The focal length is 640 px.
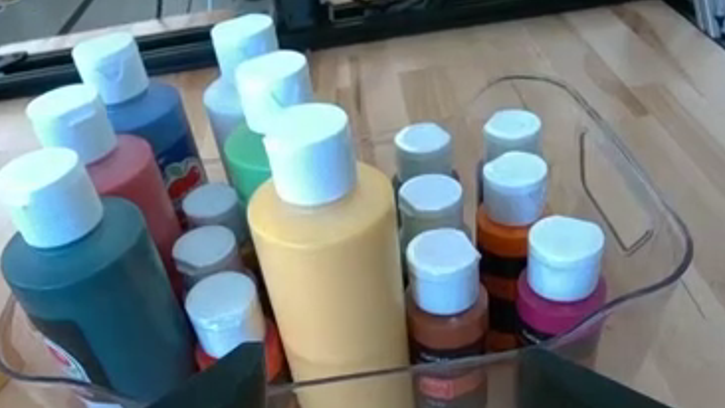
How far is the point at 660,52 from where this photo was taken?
581 mm

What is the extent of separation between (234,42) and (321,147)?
0.348 ft

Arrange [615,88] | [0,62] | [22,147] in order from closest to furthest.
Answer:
[615,88] < [22,147] < [0,62]

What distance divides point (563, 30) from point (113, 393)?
1.830ft

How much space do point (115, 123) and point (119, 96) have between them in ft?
0.041

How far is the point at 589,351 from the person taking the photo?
23.5cm

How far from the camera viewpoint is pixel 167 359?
0.228 metres

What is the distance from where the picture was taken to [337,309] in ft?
0.689

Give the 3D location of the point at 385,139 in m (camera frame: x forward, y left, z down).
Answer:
(0.517, -0.017, -0.050)

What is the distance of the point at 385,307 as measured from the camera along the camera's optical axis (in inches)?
8.67

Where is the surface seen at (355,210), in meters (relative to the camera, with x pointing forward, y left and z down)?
(0.204, 0.003, 0.003)

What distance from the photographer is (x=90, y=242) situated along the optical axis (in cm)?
20.4

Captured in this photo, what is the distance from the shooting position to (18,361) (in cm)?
22.8

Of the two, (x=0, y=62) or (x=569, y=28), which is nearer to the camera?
(x=569, y=28)

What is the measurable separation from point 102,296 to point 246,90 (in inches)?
3.57

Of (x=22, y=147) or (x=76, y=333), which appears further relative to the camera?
(x=22, y=147)

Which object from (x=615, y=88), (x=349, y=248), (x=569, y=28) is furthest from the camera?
(x=569, y=28)

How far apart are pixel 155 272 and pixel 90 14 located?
146.99 inches

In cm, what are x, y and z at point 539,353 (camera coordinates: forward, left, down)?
(10.2, -2.8, 2.4)

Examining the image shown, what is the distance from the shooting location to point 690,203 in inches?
16.10

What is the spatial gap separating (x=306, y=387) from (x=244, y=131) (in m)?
0.104

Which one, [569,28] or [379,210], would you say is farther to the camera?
[569,28]

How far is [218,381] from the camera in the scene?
0.288ft
